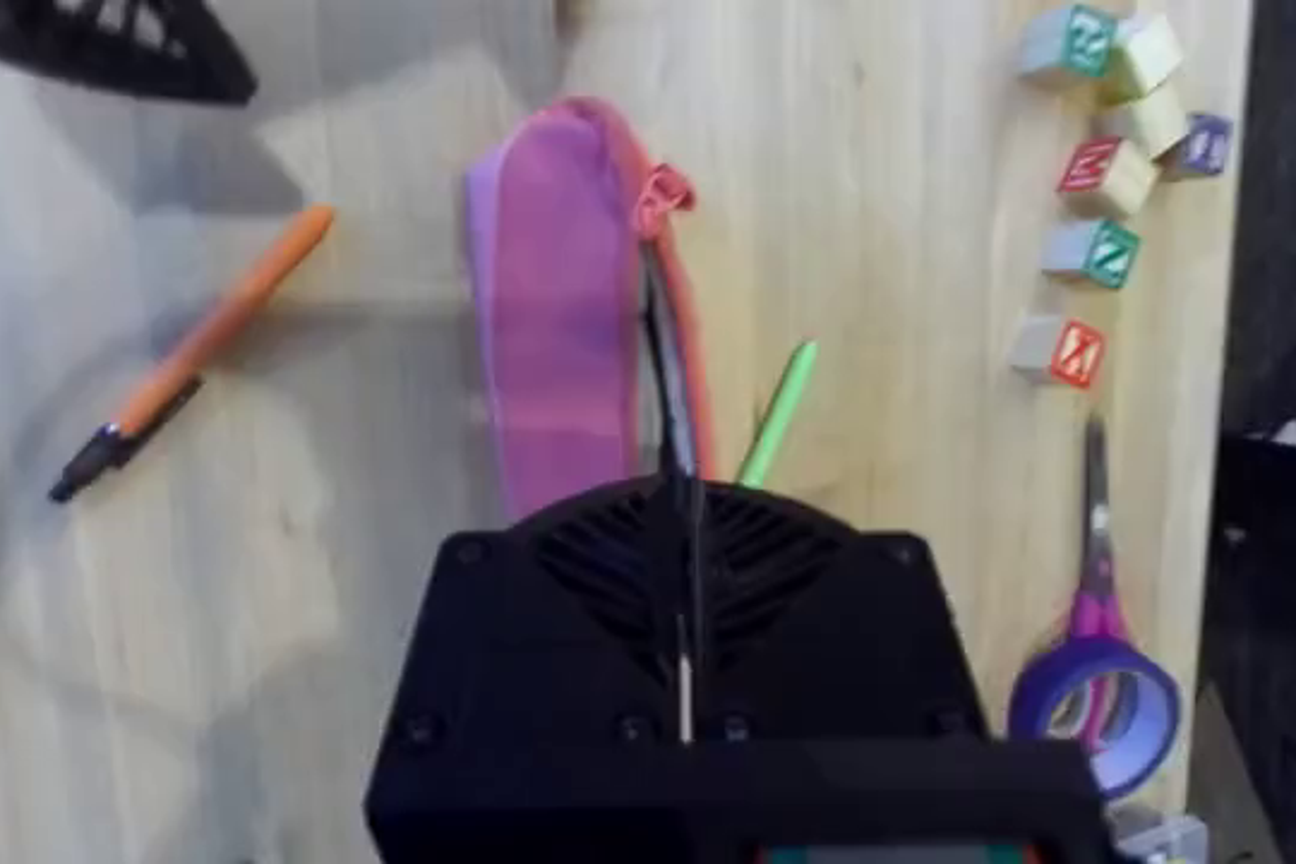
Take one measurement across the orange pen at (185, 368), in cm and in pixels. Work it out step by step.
Physical size: about 14.4 cm
Endpoints: (64, 500), (332, 209)
Size in the image = sqrt((332 - 64)^2 + (500 - 209)^2) = 396 px
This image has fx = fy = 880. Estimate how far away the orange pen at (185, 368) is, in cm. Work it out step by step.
Distance = focal length * physical size / size in the image = 880 * 14.4 / 396 = 32.0 cm
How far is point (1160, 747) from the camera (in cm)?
51.0
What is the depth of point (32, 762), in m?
0.34
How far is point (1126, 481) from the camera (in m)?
0.52
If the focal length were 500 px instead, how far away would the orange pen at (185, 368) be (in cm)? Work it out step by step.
Distance = focal length * physical size / size in the image = 500 * 14.4 / 396 = 18.2 cm
